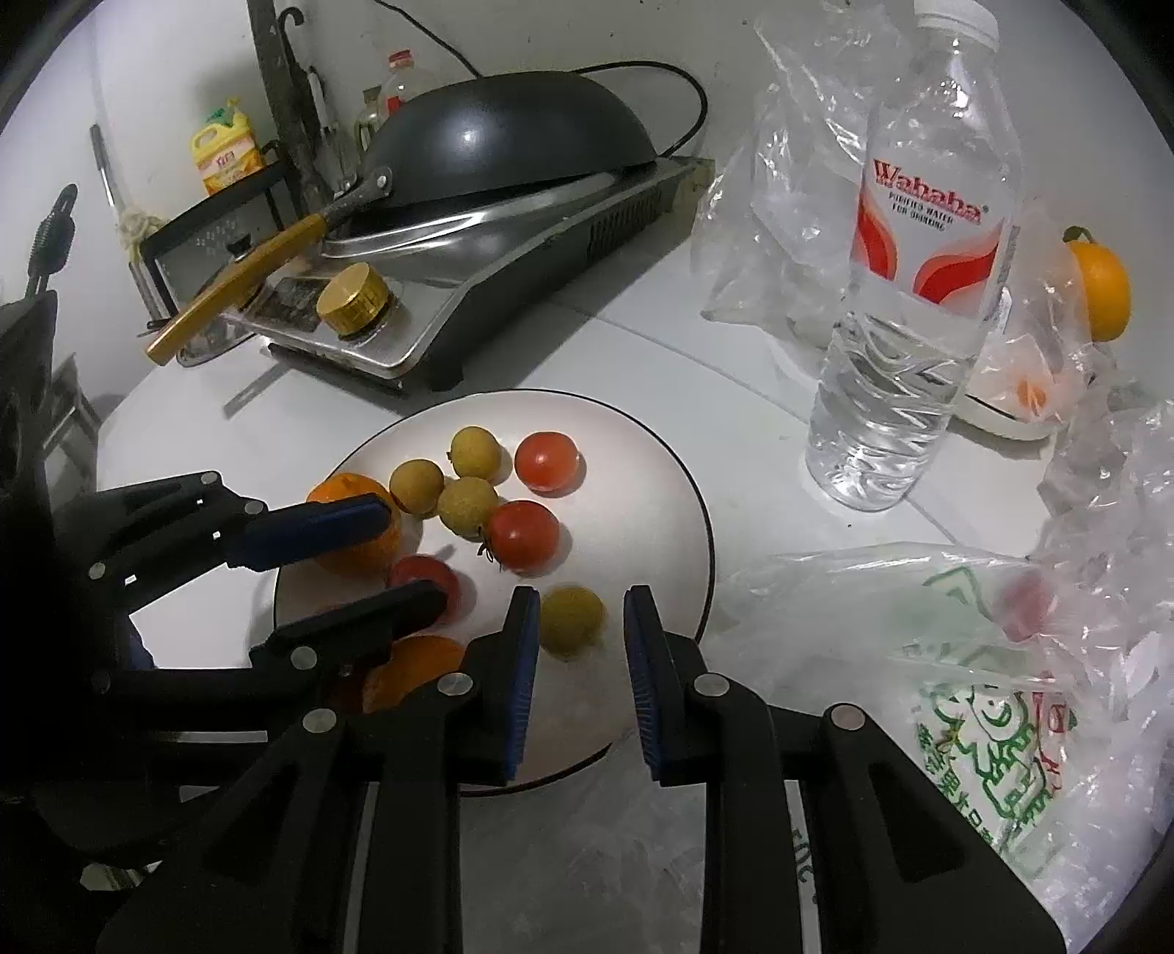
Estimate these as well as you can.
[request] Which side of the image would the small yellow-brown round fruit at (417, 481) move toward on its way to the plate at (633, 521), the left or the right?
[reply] right
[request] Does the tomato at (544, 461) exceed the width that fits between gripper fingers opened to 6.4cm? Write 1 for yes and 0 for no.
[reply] 0
